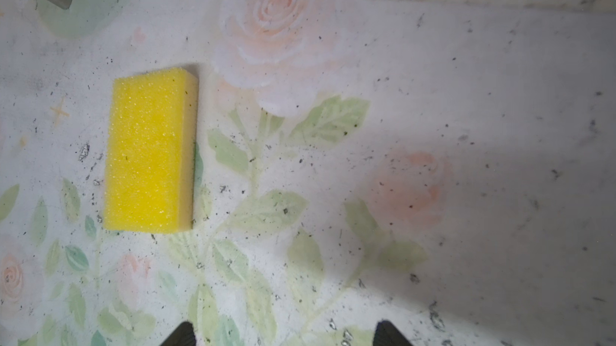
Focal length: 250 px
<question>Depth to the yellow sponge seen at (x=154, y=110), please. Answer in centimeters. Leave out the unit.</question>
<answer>18.9</answer>
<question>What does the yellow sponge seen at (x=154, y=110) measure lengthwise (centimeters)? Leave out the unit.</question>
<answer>11.4</answer>
